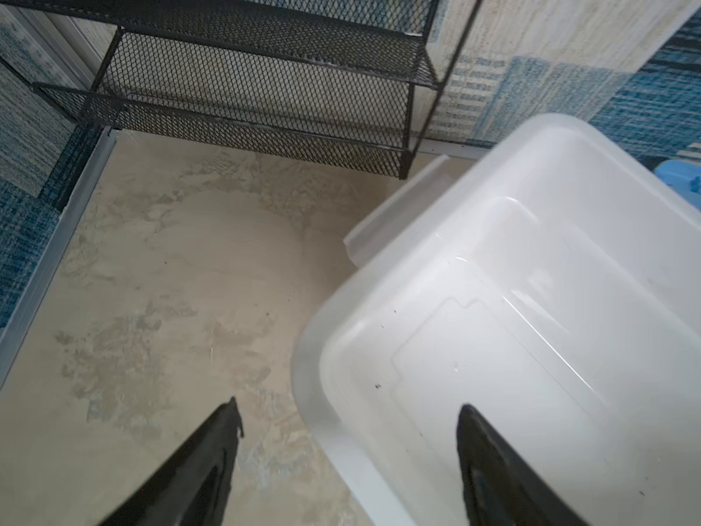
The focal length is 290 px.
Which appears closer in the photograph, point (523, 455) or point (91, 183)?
point (523, 455)

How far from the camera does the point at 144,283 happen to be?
31.5 centimetres

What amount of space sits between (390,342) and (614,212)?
204 mm

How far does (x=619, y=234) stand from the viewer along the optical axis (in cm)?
20.0

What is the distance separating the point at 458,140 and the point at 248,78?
0.945 ft

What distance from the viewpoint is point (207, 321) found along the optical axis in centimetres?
30.7

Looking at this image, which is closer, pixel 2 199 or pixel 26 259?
pixel 2 199

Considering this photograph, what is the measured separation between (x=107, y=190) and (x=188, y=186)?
0.301 ft

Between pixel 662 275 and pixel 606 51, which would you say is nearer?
pixel 662 275

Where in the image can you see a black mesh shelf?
[263,91]

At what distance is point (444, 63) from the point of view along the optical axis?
0.32 metres

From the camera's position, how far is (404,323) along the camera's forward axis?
1.024 feet

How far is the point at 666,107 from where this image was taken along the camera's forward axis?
338 millimetres

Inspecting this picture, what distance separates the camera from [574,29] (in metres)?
0.28

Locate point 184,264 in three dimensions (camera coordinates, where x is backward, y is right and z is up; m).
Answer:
(-0.324, -0.183, -0.001)

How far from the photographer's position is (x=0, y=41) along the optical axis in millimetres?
289

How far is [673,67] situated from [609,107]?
2.13 inches

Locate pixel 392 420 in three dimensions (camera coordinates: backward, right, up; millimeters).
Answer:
(-284, 40, -139)
